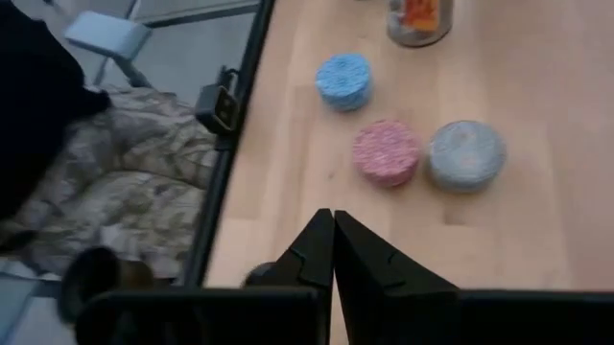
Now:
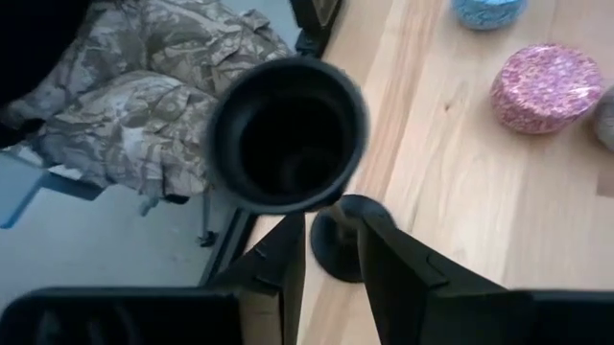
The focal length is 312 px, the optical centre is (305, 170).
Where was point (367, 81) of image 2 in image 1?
[270, 166]
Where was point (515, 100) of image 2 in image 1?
[363, 167]
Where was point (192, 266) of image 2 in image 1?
hidden
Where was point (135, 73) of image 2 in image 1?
[110, 175]
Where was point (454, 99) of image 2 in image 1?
[335, 168]
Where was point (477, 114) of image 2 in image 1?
[352, 177]
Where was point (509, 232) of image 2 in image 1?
hidden
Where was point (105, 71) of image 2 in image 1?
[83, 180]
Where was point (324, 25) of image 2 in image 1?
[232, 129]
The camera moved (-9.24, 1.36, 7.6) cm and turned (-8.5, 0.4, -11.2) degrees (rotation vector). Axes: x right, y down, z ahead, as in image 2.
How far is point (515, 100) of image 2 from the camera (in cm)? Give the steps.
Match in image 1: (363, 167)
Lens distortion: small
With the camera's turn undone = (363, 167) rotated by (8.5, -0.4, 11.2) degrees = (365, 132)
Disparity in x = 365 - 515 = -150 px
Pixels from centre = 365 - 305 = 60 px
Depth = (focal length * move right - pixels from centre * move ahead) / disparity = (312 * (-9.24) - 60 * 7.6) / (-150) = (-2882.88 - 456) / (-150) = -3338.88 / (-150) = 22.3 cm
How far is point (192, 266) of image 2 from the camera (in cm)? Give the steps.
Match in image 1: hidden, so can't triangulate
Depth ~ 107.5 cm
